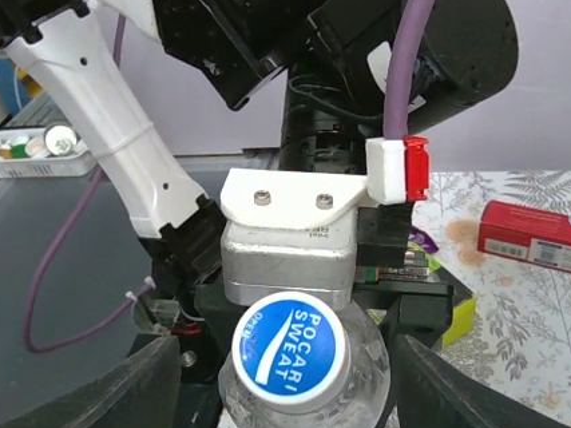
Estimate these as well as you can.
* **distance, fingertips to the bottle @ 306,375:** 1.0 inches.
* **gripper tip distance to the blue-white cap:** 0.9 inches.
